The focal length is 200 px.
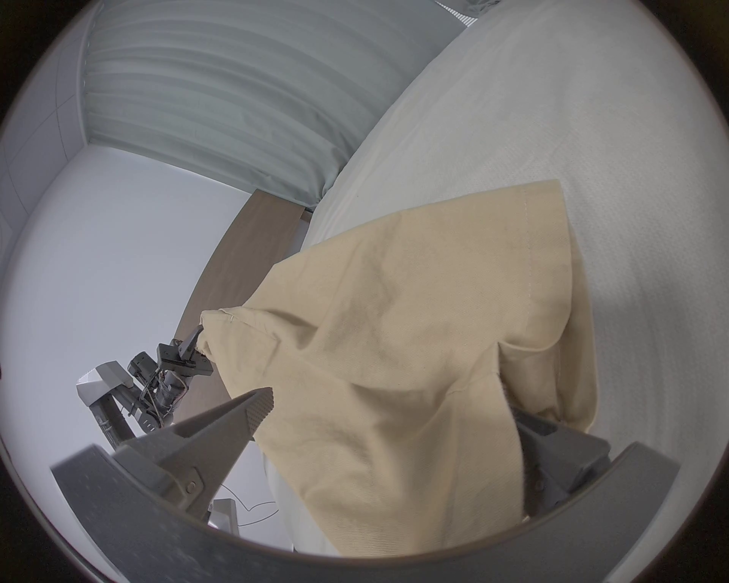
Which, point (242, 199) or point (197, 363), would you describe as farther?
point (242, 199)

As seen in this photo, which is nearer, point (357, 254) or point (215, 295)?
point (357, 254)

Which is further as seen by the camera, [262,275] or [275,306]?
[262,275]

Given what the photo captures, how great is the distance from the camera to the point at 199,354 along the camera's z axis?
0.917ft

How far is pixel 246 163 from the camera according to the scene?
104.5 centimetres

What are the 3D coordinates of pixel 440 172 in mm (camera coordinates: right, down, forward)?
(85, -133, 189)

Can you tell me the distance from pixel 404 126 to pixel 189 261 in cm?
123.7

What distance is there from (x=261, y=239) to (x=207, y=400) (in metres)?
0.937

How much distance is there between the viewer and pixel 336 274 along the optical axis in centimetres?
15.5

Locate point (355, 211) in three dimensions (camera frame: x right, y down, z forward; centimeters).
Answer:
(-1.9, -18.0, 42.5)

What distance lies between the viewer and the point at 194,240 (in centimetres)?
94.4

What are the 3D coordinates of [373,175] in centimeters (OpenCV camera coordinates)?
(2.2, -27.2, 41.9)

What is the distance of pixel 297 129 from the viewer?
0.856 meters

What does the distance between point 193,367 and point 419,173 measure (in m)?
0.480

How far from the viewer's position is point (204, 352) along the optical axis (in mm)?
253

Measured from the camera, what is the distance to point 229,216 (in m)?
1.111

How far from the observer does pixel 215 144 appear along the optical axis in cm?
88.4

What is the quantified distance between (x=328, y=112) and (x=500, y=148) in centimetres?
109.9

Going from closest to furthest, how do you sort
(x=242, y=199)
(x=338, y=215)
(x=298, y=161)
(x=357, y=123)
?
(x=338, y=215), (x=357, y=123), (x=298, y=161), (x=242, y=199)

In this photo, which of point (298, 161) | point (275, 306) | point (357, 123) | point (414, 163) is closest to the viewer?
point (275, 306)

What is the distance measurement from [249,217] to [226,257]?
12.88 inches

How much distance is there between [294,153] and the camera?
1.004m

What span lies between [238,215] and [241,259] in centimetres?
32.7
